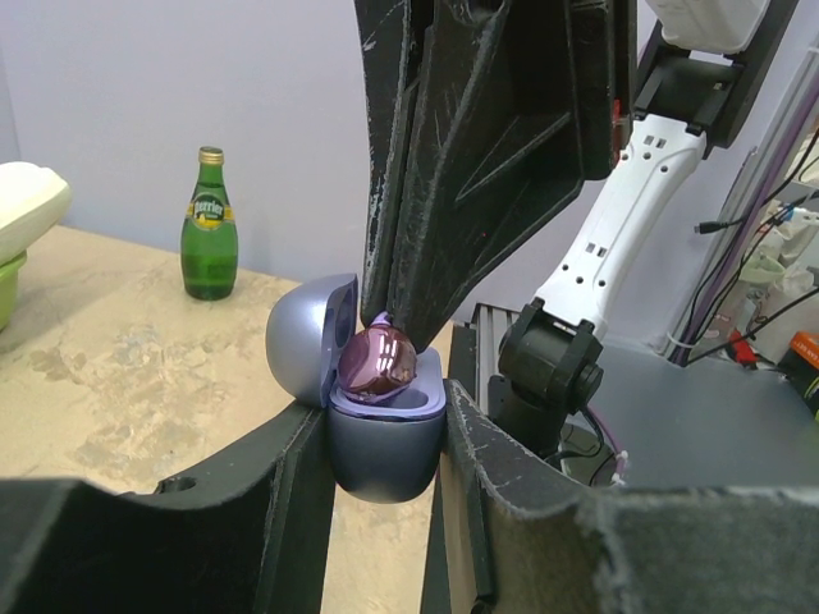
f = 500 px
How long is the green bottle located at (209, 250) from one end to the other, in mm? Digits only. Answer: 189
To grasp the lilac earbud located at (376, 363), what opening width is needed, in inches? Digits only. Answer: 0.8
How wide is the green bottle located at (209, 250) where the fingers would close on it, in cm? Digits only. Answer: 5.6
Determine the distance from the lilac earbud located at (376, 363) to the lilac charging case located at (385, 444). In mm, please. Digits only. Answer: 18
